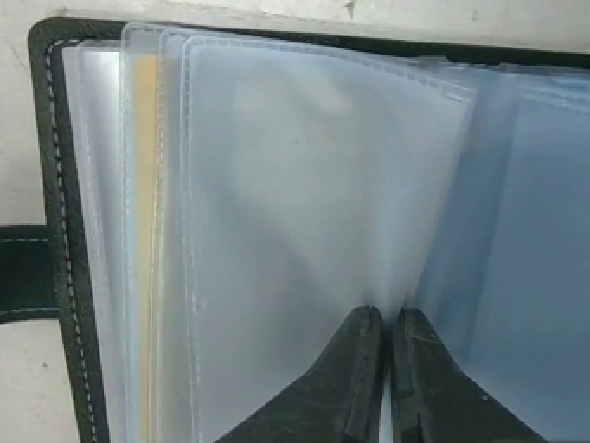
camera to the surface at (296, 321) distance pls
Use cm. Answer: 15.1
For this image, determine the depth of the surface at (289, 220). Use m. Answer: 0.144
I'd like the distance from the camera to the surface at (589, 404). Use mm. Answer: 141
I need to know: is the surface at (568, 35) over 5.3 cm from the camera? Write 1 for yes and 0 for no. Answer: 1
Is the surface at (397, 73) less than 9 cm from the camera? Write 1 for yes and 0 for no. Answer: 0
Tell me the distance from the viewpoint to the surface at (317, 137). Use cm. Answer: 13.7
